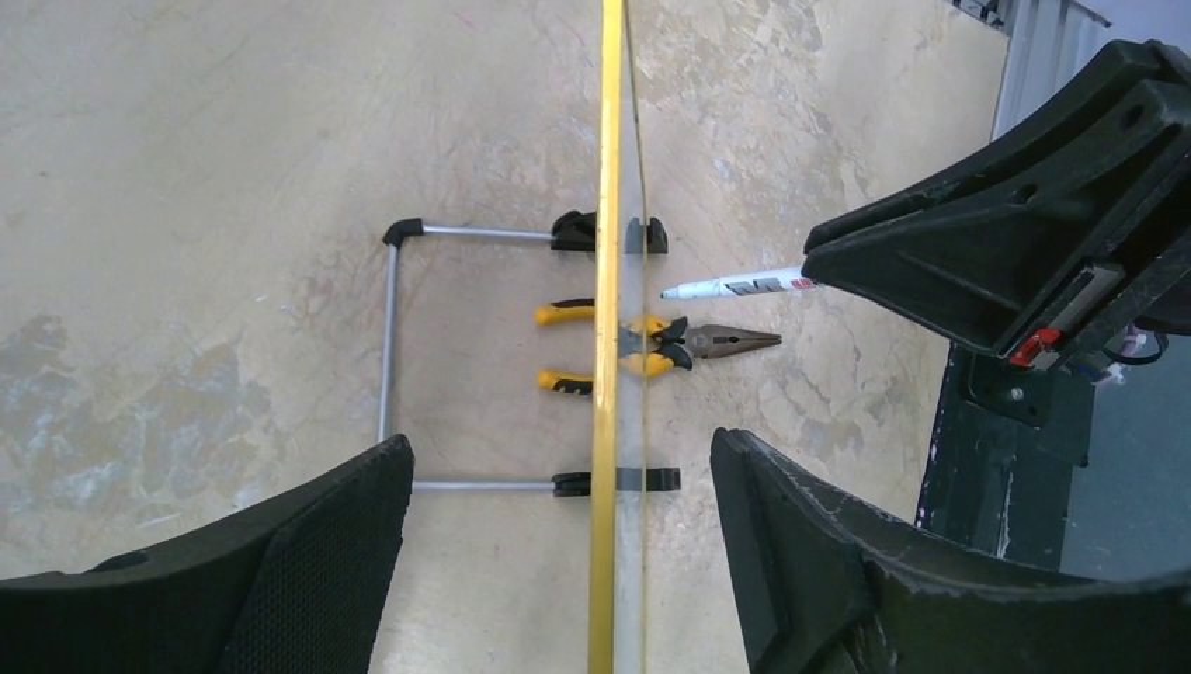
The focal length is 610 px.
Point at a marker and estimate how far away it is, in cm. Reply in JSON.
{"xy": [780, 280], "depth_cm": 26.3}
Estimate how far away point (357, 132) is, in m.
0.366
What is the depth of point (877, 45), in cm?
48.0
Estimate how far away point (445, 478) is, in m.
0.338
